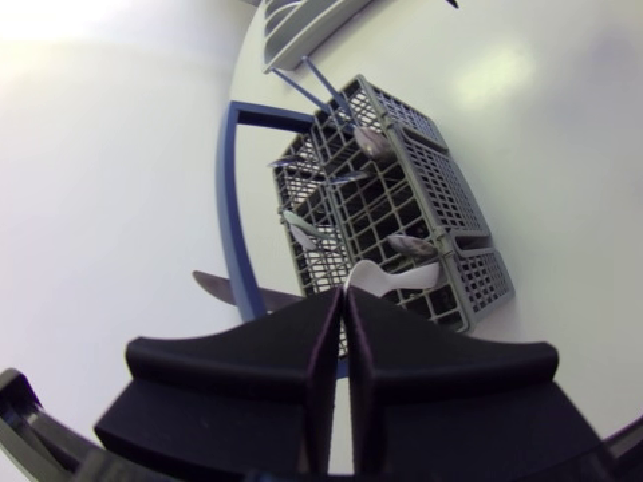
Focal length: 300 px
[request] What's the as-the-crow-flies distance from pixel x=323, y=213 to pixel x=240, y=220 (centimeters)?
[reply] 9.6
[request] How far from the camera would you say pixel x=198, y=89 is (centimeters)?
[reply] 76.6
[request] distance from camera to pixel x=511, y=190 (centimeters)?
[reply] 23.9
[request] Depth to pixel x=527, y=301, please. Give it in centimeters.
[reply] 22.6
